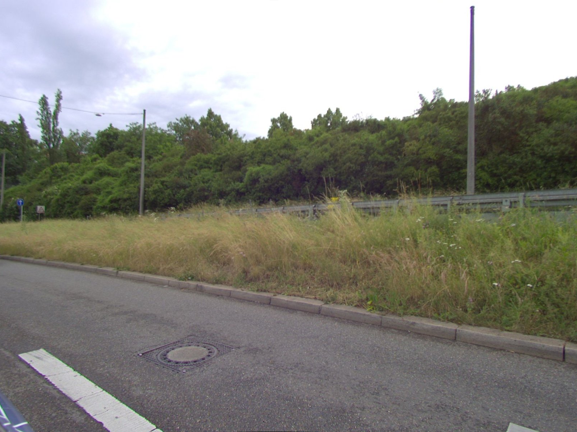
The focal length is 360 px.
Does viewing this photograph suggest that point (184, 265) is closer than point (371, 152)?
Yes

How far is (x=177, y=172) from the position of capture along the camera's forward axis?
121 ft

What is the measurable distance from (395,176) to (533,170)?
23.9ft

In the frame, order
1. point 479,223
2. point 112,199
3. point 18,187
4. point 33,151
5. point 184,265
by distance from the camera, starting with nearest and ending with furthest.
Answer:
point 479,223 < point 184,265 < point 112,199 < point 18,187 < point 33,151

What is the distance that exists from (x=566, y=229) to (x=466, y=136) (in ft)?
61.8

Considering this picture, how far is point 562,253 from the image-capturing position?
487cm

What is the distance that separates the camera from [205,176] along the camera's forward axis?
1388 inches

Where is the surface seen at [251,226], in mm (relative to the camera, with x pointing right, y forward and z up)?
(-950, 9053, -268)

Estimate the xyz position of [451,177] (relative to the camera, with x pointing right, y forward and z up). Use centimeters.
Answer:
(965, 2169, 221)

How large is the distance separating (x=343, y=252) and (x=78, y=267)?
8254 millimetres

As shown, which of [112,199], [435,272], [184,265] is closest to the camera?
[435,272]

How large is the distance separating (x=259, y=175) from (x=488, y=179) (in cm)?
1686

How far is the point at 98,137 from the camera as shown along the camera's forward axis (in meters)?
71.1

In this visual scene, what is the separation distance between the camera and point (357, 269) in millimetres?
6478

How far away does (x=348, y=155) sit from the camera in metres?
25.9

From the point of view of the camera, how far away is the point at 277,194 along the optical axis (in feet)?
99.0

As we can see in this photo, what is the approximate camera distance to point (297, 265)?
7.17 meters

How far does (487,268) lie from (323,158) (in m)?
21.8

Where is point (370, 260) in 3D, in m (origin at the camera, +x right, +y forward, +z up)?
(1.51, 6.69, -0.79)

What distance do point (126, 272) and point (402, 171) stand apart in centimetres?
1899

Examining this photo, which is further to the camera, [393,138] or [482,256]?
[393,138]

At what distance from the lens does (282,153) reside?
3306cm

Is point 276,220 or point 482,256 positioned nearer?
point 482,256
